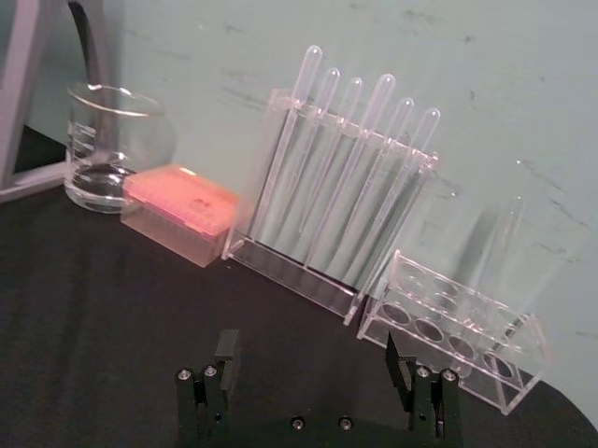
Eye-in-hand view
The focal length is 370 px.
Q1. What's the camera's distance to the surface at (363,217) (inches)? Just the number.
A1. 15.7

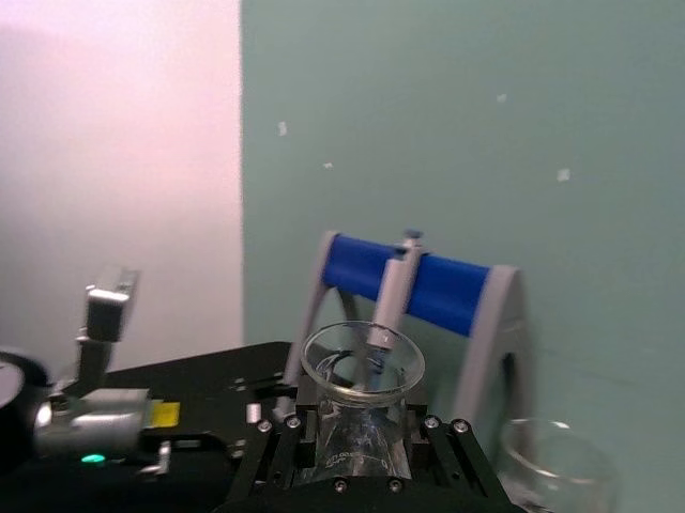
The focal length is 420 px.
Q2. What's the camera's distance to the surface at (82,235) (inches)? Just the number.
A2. 35.9

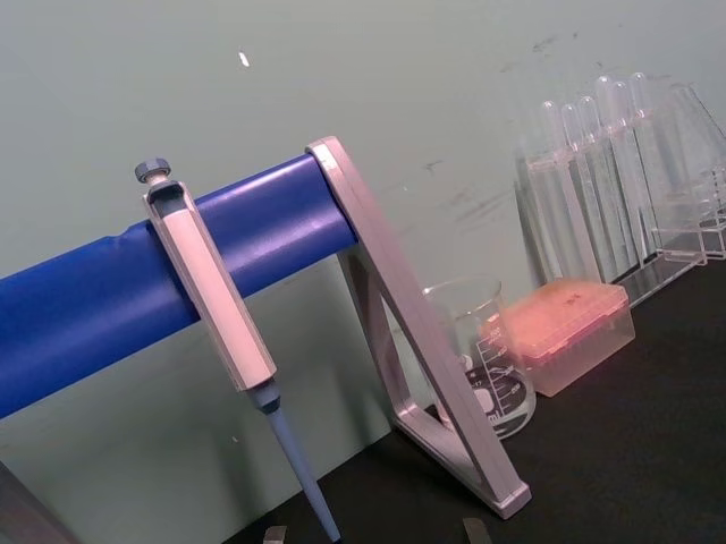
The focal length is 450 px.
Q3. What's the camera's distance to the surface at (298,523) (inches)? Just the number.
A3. 15.6

